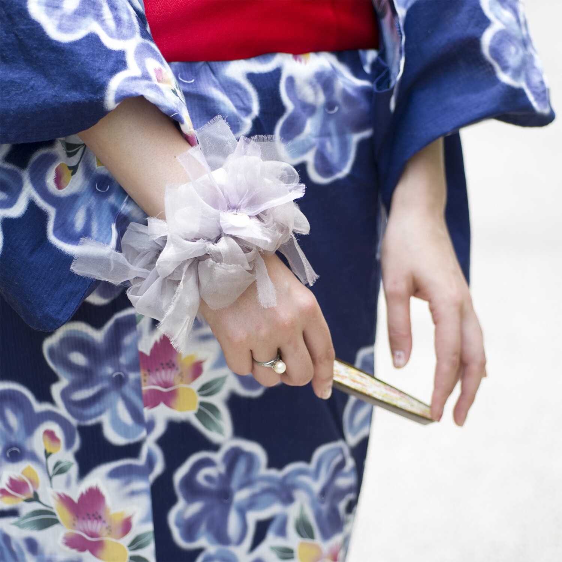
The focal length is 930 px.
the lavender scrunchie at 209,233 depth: 23.3 in
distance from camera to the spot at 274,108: 26.9 in
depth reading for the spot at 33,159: 24.5 in
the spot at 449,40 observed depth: 28.6 in
